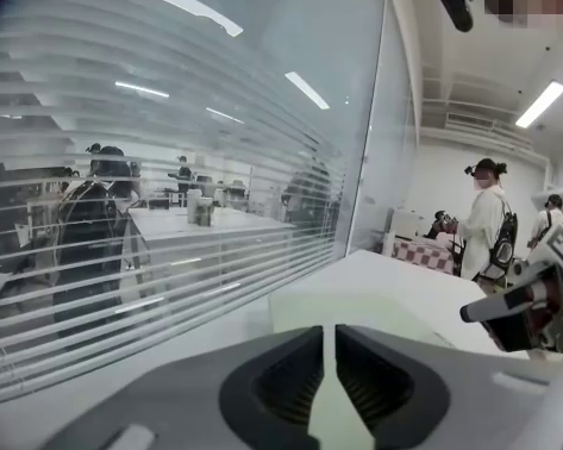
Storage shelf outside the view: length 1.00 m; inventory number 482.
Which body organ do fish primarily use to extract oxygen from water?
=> Their gills
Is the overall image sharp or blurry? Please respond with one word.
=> Blurry
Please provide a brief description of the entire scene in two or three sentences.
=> A dark gripper with two ribbed jaws is positioned over a white work surface on which a pale green sheet lies. To the left, a window with horizontal blinds looks onto another room containing people and a white table, while to the right a person in light clothing with a dark backpack stands in a bright interior. Long, bright ceiling lights illuminate the space.
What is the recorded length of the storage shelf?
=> The recorded length of the storage shelf is 1.00 m.
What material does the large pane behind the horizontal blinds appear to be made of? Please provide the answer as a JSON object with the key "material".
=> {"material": "glass"}
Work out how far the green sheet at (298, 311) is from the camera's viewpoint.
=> Roughly 238 mm
